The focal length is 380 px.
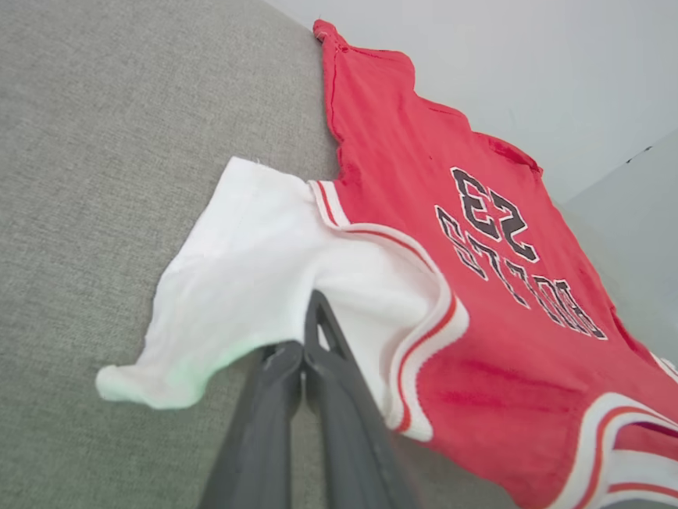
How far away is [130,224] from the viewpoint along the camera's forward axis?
0.158 metres

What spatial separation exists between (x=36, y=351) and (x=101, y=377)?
0.079ft

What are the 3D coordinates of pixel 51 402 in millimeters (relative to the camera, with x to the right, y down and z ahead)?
(-96, 50, 121)

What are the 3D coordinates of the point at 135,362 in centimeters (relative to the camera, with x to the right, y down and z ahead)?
(-7.5, 4.0, 13.7)

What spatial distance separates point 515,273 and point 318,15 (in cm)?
45.2

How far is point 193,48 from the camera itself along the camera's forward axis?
0.791 feet

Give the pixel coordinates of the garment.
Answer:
(491, 301)

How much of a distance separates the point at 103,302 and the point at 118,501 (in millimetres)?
69

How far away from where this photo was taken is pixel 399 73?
1.295 feet

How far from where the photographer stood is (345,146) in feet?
0.826

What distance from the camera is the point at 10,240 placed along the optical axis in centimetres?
13.0

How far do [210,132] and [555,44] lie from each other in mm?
609

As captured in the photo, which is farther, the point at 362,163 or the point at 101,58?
the point at 362,163

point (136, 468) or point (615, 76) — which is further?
point (615, 76)

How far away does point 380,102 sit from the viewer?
320 millimetres

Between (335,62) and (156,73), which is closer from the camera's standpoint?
(156,73)

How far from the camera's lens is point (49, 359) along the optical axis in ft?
0.409

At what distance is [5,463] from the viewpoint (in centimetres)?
10.9
